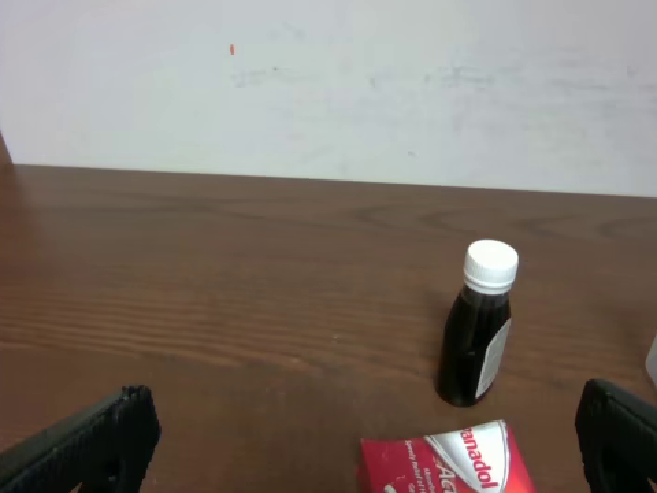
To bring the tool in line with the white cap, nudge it right.
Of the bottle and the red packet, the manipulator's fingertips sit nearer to the red packet.
